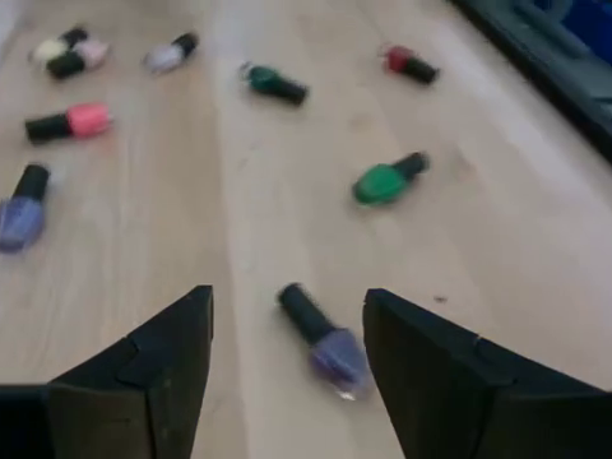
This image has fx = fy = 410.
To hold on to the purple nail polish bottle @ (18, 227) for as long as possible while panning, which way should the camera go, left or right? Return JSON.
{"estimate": "left"}

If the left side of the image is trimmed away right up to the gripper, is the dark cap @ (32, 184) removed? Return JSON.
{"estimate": "yes"}

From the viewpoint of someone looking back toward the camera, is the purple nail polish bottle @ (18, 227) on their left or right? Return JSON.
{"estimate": "right"}

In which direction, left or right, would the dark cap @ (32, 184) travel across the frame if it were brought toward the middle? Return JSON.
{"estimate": "right"}

